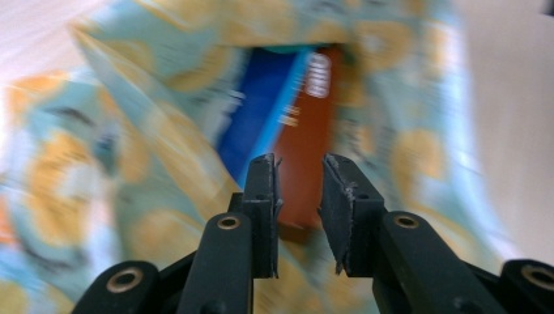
Would you say the spot at pixel (258, 64) is behind the spot at pixel (284, 153), depth-wise, from the camera's view?
=> Yes
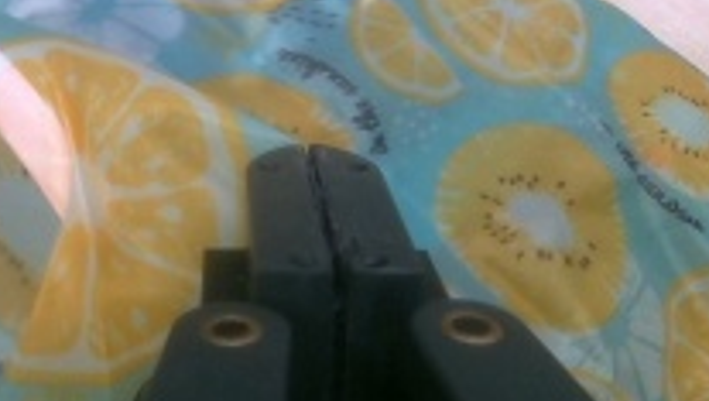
Would you say the spot at pixel (128, 169) is behind the spot at pixel (707, 231), depth-wise, from the camera's view?
=> No
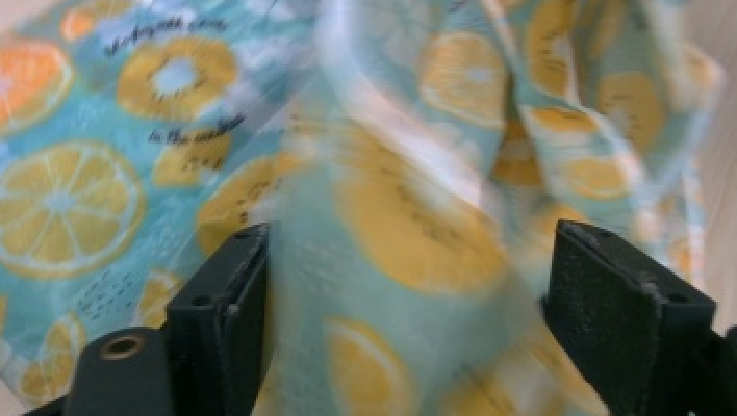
Would you say the spot at pixel (719, 202) is behind the spot at pixel (71, 281), depth-wise, from the camera's view?
=> Yes
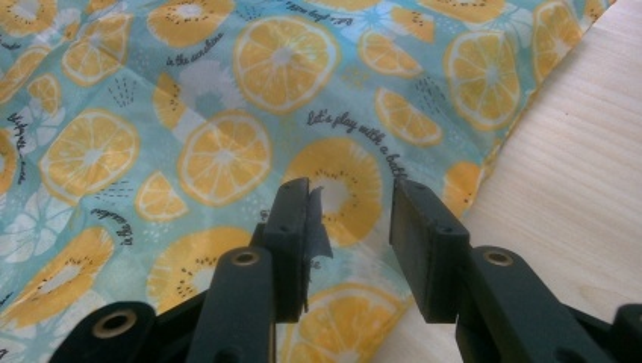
Would you say the spot at pixel (41, 322) is behind the spot at pixel (117, 105), depth-wise, from the camera's view?
=> No
